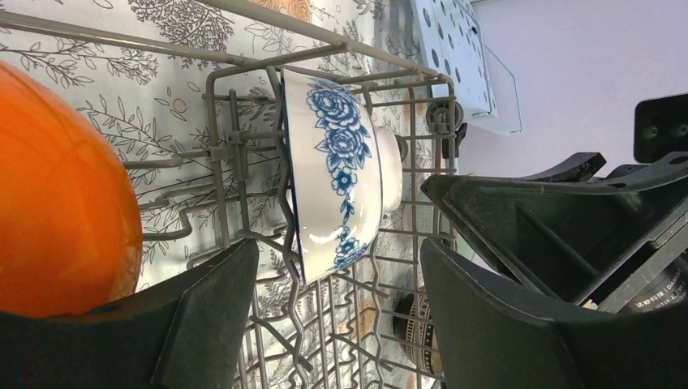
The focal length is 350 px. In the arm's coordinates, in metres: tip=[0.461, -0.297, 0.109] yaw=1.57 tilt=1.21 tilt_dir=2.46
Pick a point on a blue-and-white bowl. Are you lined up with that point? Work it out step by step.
Blue-and-white bowl: pixel (337, 206)
Spot straight below the gripper: (324, 240)
Error right in the image ≈ 0.002 m
Error up in the image ≈ 0.016 m
Image right, in the arm's axes = (cos(yaw), sin(yaw)) = (cos(1.57), sin(1.57)) = (0.001, 1.000)
Image up, in the arm's axes = (-sin(yaw), cos(yaw)) = (-1.000, 0.001)
Move = error right × image right + error up × image up = 0.002 × (0.001, 1.000) + 0.016 × (-1.000, 0.001) = (-0.016, 0.002) m
New position = tip + move = (0.461, -0.297) + (-0.016, 0.002) = (0.445, -0.295) m
Length of the move = √((-0.016)² + 0.002²) = 0.016 m
Lined up (within 0.02 m)? 0.016 < 0.02, so yes
